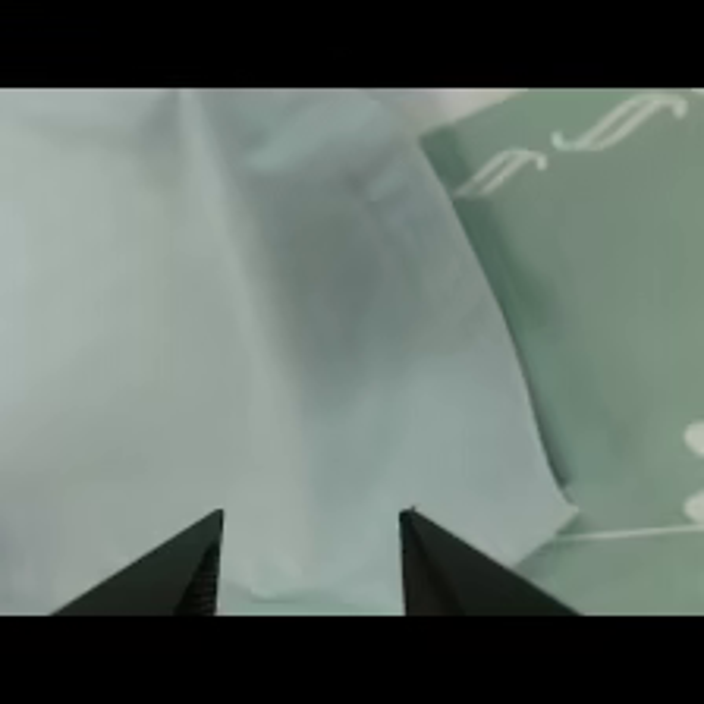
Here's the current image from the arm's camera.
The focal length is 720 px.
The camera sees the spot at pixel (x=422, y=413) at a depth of 23.5 centimeters.
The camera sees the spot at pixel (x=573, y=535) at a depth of 21.7 centimeters.
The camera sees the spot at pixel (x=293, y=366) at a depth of 25.6 centimeters.
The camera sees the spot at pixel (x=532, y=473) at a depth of 21.8 centimeters.
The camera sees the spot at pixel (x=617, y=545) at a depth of 21.0 centimeters.
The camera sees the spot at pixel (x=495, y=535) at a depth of 22.9 centimeters.
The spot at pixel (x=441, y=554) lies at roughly 16.1 centimeters from the camera.
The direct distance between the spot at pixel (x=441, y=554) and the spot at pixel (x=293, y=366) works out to 11.1 centimeters.
